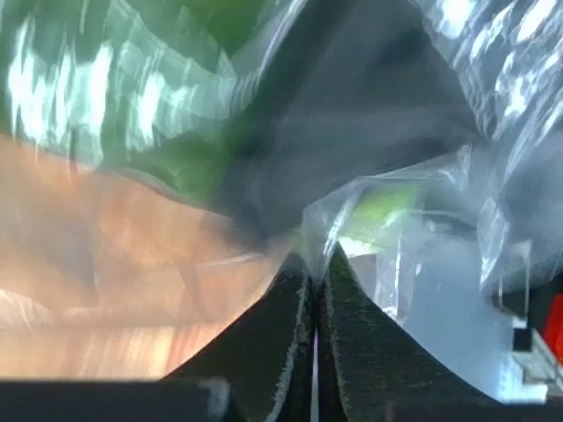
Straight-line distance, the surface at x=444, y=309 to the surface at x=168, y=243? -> Somewhere around 39.1 cm.
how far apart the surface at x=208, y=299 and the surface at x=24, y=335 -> 10.4 cm or so.
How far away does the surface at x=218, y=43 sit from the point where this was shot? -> That's 18.0 cm.
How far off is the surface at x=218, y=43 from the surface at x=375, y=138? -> The distance is about 6.1 cm.
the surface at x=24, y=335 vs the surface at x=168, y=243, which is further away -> The surface at x=168, y=243 is more distant.
